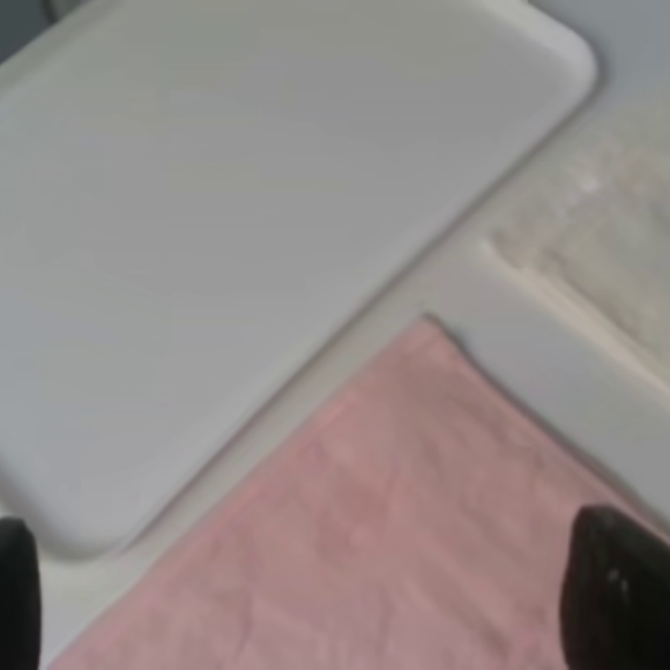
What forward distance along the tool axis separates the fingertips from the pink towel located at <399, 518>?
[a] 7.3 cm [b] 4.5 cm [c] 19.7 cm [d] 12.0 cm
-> c
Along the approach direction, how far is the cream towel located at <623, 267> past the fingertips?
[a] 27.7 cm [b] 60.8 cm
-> a
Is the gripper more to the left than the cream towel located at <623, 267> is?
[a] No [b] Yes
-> b
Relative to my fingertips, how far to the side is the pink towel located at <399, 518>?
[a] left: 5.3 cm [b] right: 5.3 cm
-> b
